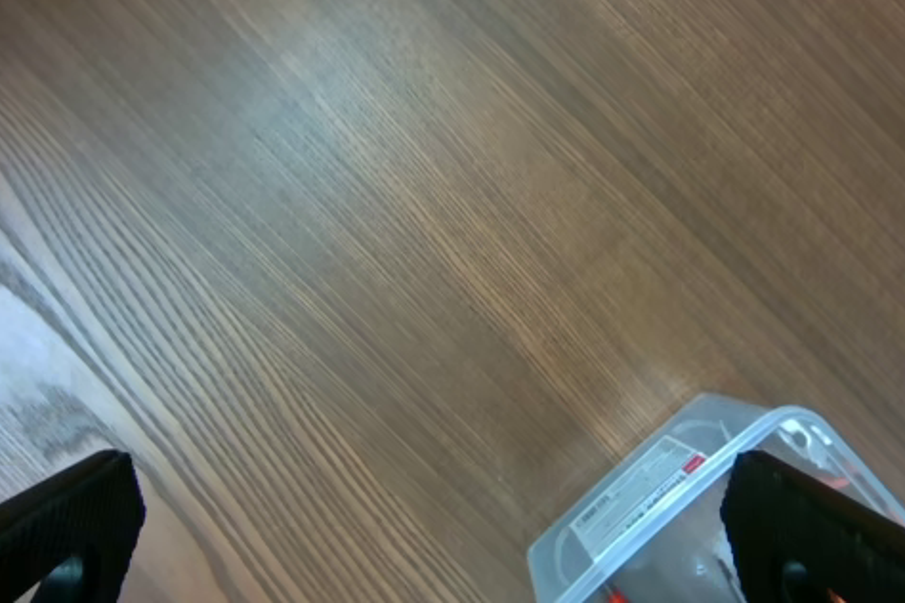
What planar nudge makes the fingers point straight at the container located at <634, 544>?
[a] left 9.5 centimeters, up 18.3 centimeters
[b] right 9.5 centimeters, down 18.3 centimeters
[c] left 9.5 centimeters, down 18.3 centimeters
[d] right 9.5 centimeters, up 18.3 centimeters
[b] right 9.5 centimeters, down 18.3 centimeters
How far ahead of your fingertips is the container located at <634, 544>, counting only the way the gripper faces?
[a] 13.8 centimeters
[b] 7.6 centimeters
[a] 13.8 centimeters
